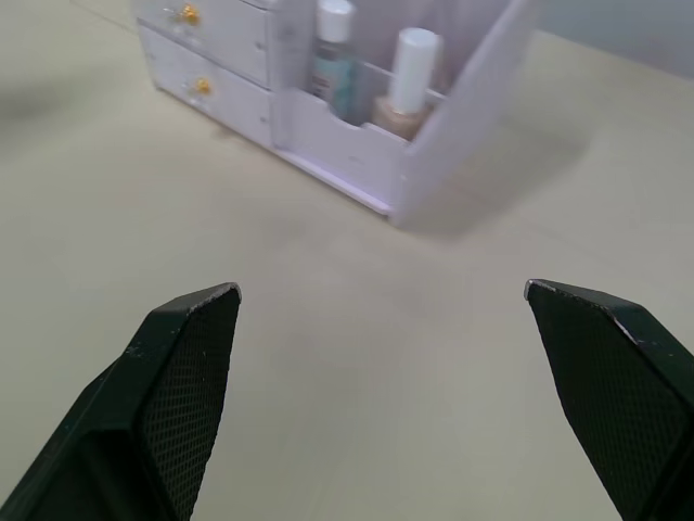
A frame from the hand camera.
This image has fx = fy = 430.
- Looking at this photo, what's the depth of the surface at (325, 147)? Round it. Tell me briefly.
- Looks like 0.31 m.
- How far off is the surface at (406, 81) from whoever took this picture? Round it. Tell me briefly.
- The camera is 0.26 m from the surface at (406, 81).
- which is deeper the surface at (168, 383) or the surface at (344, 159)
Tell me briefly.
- I think the surface at (344, 159).
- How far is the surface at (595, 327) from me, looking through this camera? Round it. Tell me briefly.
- 0.07 m.
